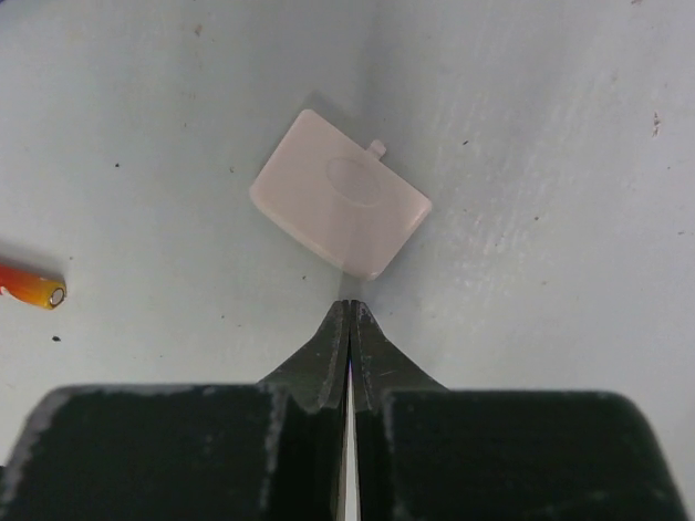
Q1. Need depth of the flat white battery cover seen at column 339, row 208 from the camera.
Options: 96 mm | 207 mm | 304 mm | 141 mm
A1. 141 mm

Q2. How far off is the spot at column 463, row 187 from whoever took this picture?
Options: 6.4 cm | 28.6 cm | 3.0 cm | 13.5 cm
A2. 13.5 cm

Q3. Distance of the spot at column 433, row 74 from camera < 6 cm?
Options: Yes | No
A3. No

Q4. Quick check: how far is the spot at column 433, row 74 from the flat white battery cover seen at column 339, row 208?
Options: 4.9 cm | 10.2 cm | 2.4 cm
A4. 4.9 cm

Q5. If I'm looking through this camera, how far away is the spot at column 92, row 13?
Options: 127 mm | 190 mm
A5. 127 mm

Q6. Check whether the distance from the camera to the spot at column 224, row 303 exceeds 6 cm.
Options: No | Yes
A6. Yes

